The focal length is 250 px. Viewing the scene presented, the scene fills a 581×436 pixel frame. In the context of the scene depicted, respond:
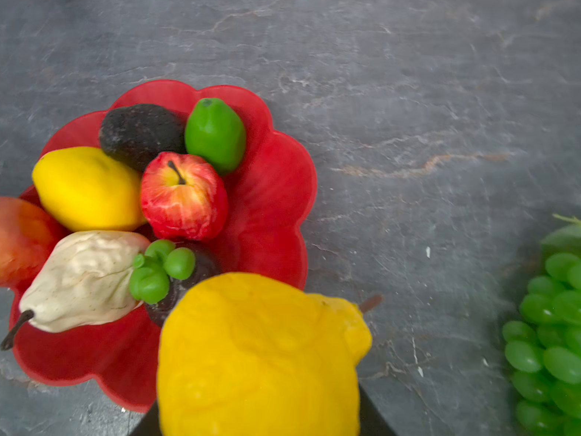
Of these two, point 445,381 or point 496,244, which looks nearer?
point 445,381

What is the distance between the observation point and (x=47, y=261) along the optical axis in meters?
0.146

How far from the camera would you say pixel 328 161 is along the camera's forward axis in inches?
10.48

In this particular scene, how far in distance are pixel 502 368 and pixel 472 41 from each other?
1.119ft

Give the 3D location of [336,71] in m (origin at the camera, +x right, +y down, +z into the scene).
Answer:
(0.054, -0.169, 0.313)

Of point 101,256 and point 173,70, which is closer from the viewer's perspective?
point 101,256

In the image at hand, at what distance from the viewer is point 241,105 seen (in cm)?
23.1

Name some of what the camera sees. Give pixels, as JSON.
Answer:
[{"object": "bumpy yellow lemon", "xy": [258, 356]}]

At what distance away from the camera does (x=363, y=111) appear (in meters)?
0.291

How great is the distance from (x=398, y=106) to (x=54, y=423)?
1.382 ft

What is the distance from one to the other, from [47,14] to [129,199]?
41.2cm

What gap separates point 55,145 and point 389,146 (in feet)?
1.071

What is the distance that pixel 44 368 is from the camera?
0.143 metres

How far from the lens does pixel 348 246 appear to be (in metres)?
0.234

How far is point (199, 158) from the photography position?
191mm

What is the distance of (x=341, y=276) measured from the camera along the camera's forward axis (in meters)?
0.224

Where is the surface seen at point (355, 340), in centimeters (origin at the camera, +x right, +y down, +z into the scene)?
(1.8, 3.3, 7.5)

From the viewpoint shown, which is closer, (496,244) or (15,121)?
(496,244)
